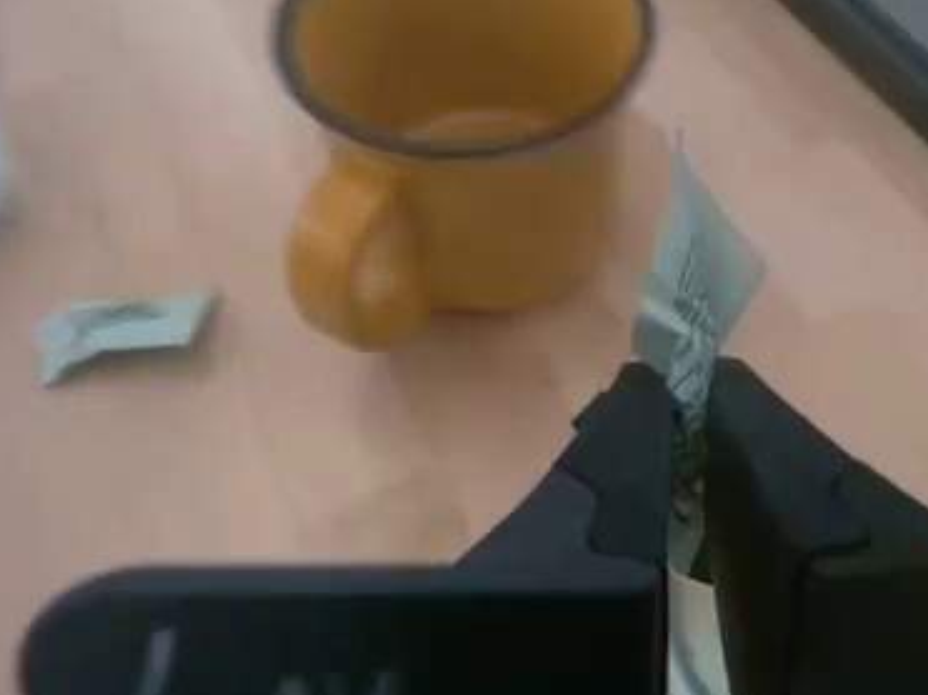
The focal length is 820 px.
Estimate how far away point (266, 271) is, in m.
0.300
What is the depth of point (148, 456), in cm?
25.9
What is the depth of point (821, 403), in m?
0.278
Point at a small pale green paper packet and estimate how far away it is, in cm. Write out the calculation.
Position in the image: (136, 323)
Edge pixels: (41, 349), (212, 301)
Span in the image = sqrt((212 - 41)**2 + (349 - 301)**2) = 178 px
Real span ~ 5.7 cm
Distance = focal length * real span / span in the image = 820 * 5.7 / 178 = 26.3 cm
